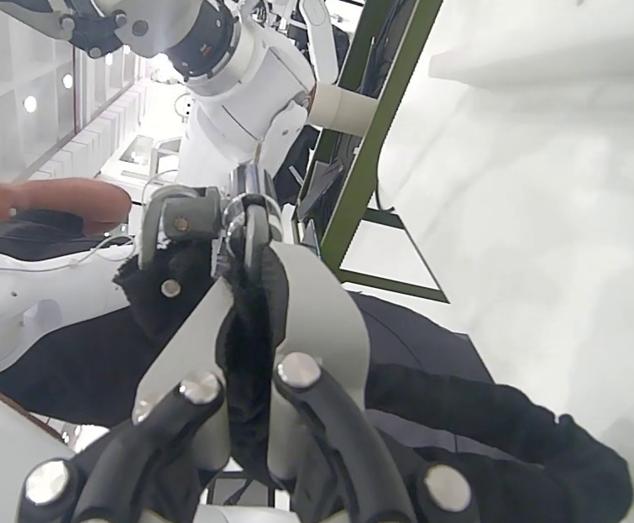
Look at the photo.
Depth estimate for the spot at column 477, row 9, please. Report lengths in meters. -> ~0.418 m
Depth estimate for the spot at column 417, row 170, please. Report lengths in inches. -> ~19.3 in
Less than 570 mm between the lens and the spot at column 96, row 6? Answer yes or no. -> yes
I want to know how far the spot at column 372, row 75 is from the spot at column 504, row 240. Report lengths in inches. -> ~25.3 in
